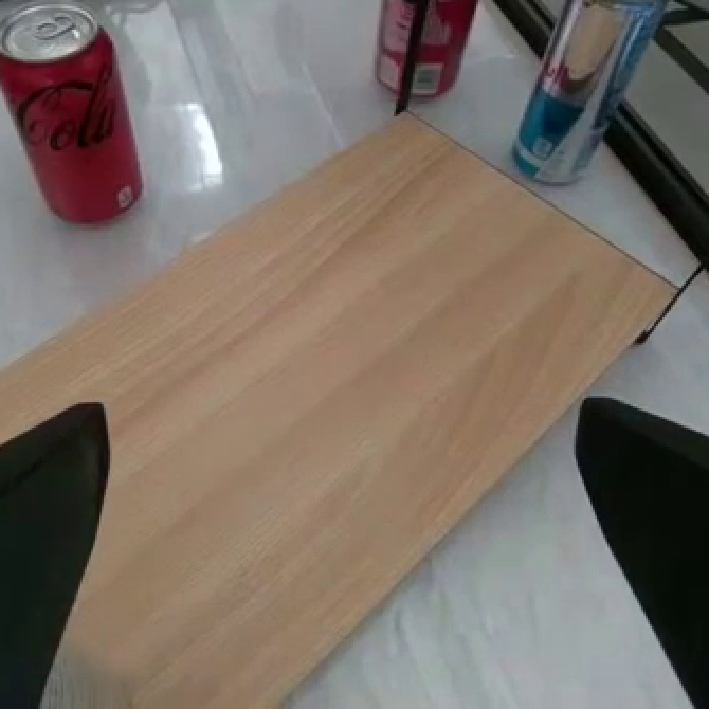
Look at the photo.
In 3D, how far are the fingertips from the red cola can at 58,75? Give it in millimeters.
approx. 313mm
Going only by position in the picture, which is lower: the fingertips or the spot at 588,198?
the fingertips
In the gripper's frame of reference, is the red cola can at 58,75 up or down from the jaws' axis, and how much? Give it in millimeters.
up 55mm
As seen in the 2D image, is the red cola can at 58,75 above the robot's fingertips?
yes
